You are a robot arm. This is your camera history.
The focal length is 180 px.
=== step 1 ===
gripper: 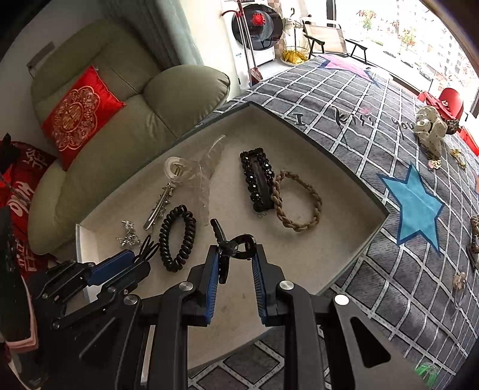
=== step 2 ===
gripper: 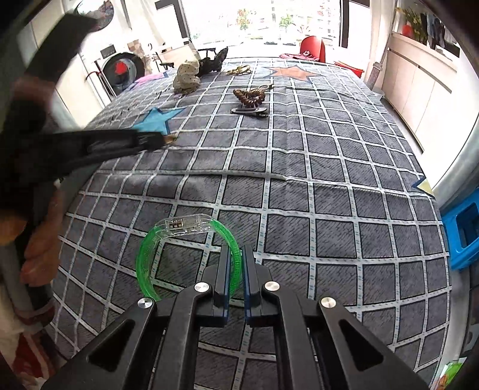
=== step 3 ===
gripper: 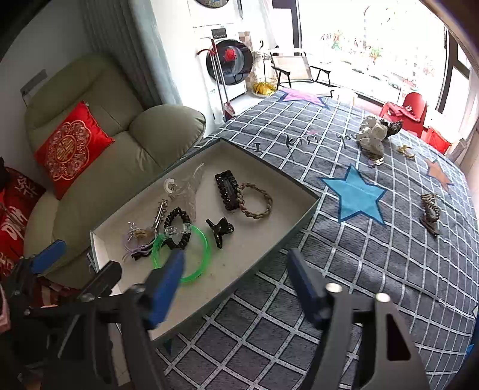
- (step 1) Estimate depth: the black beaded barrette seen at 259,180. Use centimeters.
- Roughly 18.2 cm.
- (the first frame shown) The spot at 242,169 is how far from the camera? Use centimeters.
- About 20.0 cm.
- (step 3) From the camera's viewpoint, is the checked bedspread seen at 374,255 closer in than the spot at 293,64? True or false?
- True.
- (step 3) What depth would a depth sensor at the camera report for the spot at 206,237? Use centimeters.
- About 24.1 cm.
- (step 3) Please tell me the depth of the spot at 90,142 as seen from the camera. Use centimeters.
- The spot at 90,142 sits about 63.1 cm away.
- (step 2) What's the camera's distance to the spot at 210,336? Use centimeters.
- Approximately 10.9 cm.
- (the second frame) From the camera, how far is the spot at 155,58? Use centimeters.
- Maybe 132.2 cm.
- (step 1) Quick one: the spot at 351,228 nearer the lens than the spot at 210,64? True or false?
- True.
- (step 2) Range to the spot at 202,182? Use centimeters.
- Roughly 18.5 cm.
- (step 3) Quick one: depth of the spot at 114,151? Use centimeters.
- 61.3 cm or so.
